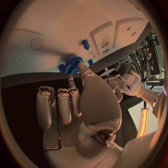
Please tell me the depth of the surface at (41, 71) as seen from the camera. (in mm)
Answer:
The surface at (41, 71) is at a depth of 116 millimetres.
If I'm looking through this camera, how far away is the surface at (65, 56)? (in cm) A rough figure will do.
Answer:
In this image, the depth of the surface at (65, 56) is roughly 12 centimetres.
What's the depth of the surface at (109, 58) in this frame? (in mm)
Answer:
Measured from the camera, the surface at (109, 58) is 260 millimetres away.
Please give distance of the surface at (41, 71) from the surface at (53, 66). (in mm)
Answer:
The straight-line distance between the surface at (41, 71) and the surface at (53, 66) is 44 millimetres.
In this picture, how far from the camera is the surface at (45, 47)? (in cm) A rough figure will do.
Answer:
From the viewpoint of this photo, the surface at (45, 47) is 6 centimetres away.
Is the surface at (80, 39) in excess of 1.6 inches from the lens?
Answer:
yes
